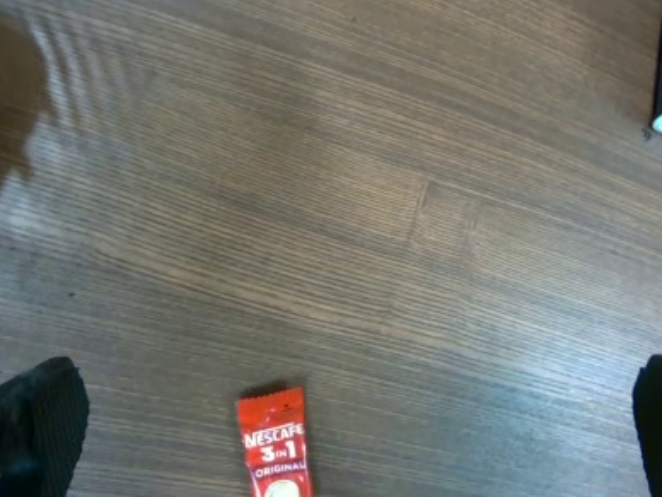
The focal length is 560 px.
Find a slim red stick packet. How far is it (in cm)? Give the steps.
Position in the image: (272, 414)
Endpoints: (245, 448), (305, 442)
Size in pixels = sqrt((305 - 245)**2 + (448 - 442)**2) = 60 px
Real size ~ 3.0 cm
Depth = focal length * real size / size in pixels = 560 * 3.0 / 60 = 28.0 cm
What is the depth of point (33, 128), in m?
0.271
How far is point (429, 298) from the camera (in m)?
0.323
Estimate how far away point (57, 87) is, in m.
0.276
